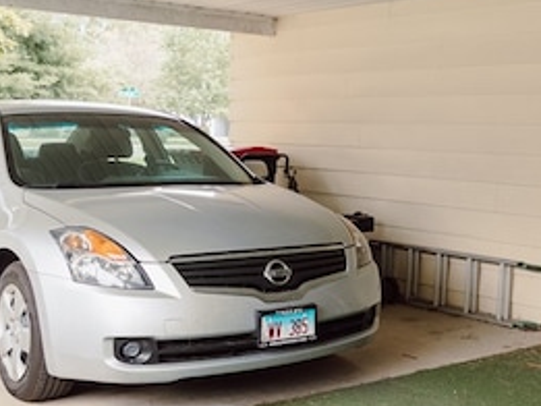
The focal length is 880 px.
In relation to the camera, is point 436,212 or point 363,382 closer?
point 363,382

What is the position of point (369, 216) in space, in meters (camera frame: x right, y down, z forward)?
(0.80, 0.11, 7.06)

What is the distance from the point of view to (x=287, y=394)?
438cm

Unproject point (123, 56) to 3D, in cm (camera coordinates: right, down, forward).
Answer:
(-577, -582, 3608)

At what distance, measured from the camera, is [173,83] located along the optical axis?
3238 centimetres

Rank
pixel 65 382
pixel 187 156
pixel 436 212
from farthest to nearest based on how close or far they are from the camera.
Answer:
pixel 436 212 > pixel 187 156 > pixel 65 382

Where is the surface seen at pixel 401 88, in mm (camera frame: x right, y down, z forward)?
(1021, -900, 6830)

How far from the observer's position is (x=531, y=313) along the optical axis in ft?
19.3

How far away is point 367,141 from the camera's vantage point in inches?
283

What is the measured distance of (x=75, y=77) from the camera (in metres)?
21.3

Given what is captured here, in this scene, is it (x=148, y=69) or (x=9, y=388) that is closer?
(x=9, y=388)

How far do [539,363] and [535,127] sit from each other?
1695 millimetres

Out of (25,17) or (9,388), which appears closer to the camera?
(9,388)

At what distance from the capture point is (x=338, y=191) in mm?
7503

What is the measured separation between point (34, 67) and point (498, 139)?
1616 centimetres

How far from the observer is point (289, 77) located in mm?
8063

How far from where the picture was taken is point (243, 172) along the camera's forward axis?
5266mm

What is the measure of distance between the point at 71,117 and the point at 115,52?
3170cm

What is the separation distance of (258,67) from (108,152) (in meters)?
3.70

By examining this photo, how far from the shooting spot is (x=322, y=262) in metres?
4.36

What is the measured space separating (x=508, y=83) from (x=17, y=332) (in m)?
3.55

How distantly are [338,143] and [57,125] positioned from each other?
117 inches

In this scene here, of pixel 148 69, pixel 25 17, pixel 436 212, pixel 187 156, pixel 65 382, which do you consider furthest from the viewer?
pixel 148 69
